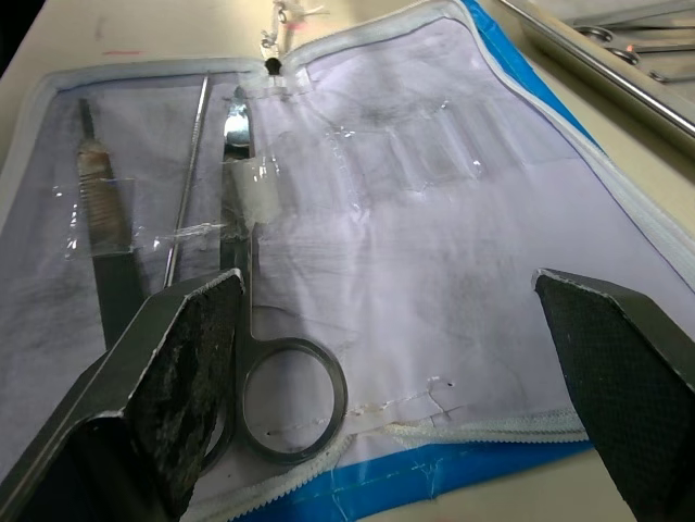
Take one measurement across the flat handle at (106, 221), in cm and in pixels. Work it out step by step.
Actual size ≈ 1.0 cm
Endpoints: (87, 225), (126, 219)
Size in the image = √((126 - 87)² + (225 - 219)²) = 39 px
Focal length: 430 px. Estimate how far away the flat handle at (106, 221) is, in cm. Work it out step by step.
Depth = focal length · actual size / size in the image = 430 · 1.0 / 39 = 11.0 cm
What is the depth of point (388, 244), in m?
0.111
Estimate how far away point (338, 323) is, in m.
0.097
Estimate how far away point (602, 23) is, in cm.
19.6
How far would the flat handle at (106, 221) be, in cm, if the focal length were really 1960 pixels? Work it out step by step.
Depth = focal length · actual size / size in the image = 1960 · 1.0 / 39 = 50.3 cm
